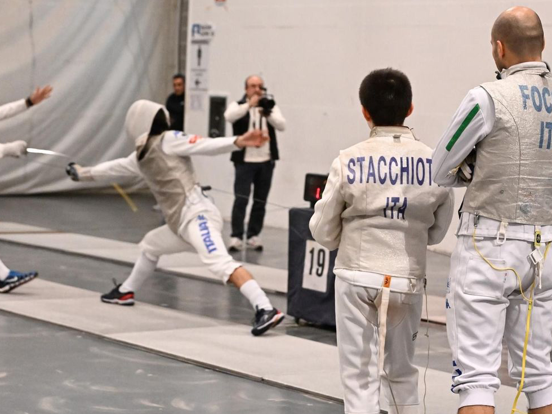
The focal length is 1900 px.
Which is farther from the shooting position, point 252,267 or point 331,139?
point 331,139

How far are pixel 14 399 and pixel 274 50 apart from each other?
1403 centimetres

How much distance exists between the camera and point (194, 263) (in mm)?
15359

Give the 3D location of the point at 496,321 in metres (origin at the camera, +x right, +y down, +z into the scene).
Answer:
(0.64, 0.33, 5.51)

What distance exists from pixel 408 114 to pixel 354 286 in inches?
25.2

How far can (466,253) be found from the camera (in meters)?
5.57

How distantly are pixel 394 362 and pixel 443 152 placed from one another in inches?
32.6

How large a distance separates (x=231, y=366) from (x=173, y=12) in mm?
19091

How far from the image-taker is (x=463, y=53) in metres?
17.6

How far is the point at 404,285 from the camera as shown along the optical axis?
5914mm

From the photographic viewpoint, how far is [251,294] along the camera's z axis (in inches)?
412

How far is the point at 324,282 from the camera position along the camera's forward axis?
10656 millimetres

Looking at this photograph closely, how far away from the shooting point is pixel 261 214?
58.3 ft

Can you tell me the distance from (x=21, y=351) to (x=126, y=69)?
1790 centimetres

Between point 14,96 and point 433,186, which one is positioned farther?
point 14,96

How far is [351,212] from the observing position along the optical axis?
601 cm

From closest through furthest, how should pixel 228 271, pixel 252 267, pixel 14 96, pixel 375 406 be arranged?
pixel 375 406 → pixel 228 271 → pixel 252 267 → pixel 14 96

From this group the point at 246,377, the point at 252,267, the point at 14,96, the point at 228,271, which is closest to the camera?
the point at 246,377

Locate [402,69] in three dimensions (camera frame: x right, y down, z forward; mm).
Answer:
(1250, -1364, 18750)

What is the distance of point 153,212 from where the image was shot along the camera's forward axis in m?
23.4

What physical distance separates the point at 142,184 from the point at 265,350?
18450mm

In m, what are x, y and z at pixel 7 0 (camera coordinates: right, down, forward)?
(-3.50, -2.69, 24.67)

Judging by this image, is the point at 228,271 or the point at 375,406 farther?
the point at 228,271
